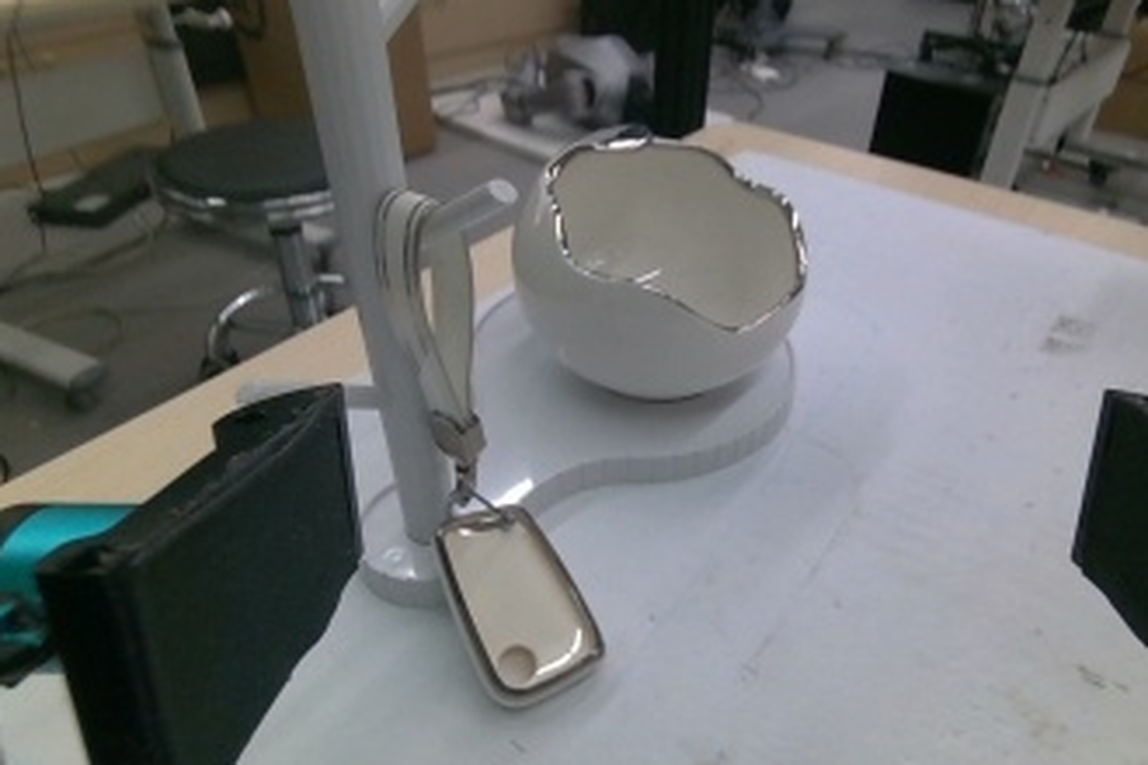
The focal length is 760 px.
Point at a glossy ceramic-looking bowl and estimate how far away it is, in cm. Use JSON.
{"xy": [659, 245], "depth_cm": 38.5}
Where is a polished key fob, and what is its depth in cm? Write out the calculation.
Pixel: (533, 645)
Opposite edges: (461, 627), (567, 574)
Size in pixels = √((567 − 461)² + (627 − 574)²) = 119 px
Actual size ≈ 3.9 cm
Depth = focal length × actual size ÷ size in pixels = 760 × 3.9 ÷ 119 = 24.9 cm
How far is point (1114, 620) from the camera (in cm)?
28.4
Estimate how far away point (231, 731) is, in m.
0.065
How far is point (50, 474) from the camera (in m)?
0.344
